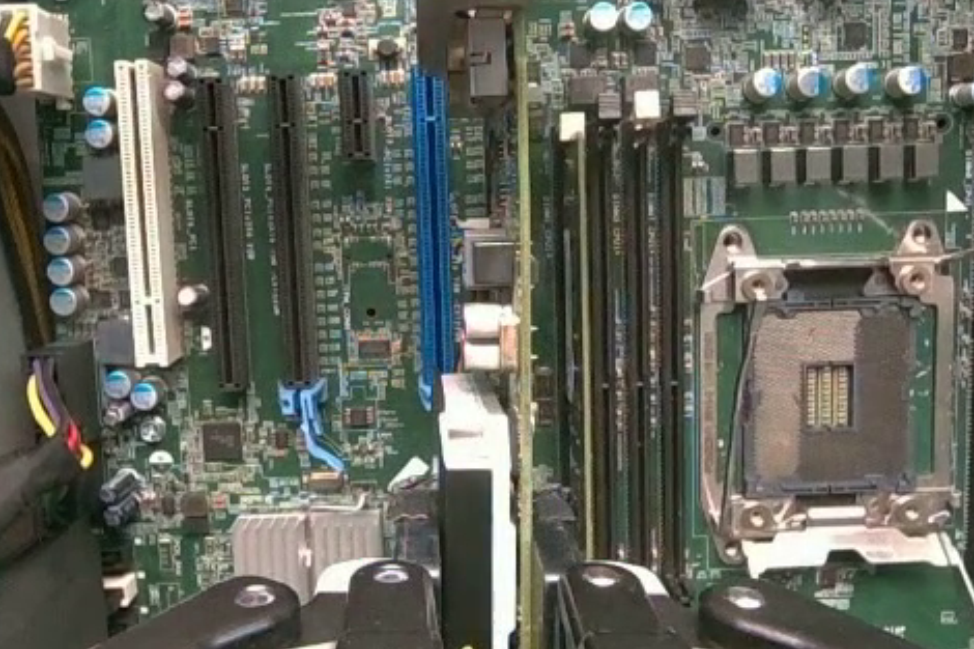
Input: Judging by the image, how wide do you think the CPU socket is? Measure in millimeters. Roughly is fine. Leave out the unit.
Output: 77
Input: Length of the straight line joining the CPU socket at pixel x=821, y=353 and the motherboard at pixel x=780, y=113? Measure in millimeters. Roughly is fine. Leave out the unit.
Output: 72
